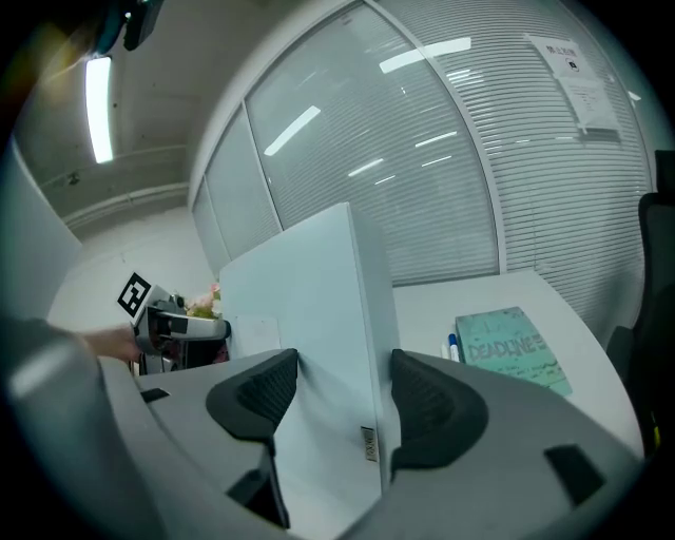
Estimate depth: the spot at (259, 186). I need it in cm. 108.3
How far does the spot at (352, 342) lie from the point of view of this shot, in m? 0.084
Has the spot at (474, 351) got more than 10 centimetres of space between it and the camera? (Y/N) Y.
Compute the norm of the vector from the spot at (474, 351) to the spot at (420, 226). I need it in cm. 55.2
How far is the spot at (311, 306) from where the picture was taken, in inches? 3.8
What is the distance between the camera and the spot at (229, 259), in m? 1.860
